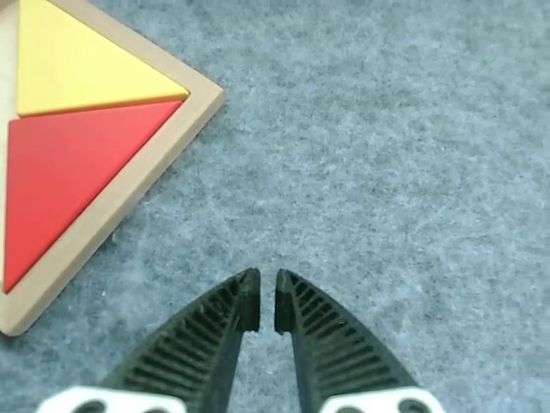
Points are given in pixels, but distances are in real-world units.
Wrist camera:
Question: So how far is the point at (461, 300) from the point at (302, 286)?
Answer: 7.5 cm

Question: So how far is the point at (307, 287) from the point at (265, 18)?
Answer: 13.7 cm

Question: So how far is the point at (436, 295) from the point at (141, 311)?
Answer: 11.3 cm

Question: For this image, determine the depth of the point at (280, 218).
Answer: 15.8 cm

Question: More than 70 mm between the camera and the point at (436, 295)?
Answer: Yep

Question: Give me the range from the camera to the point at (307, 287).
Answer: 11.5 cm

